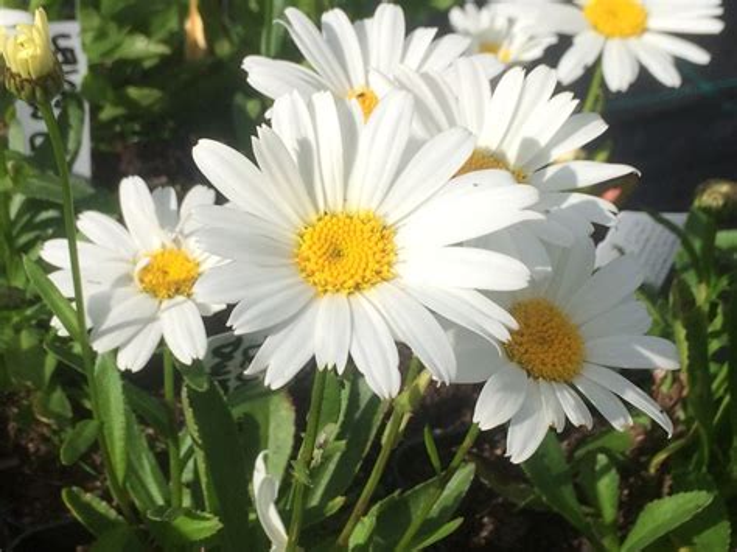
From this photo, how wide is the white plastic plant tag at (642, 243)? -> 24 millimeters
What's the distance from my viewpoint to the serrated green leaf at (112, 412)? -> 407 millimeters
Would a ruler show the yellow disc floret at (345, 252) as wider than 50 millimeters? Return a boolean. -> false
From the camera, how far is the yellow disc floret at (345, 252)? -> 345 millimeters
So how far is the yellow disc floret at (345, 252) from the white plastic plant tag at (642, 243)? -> 187 millimeters
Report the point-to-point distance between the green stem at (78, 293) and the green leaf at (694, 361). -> 191 millimeters
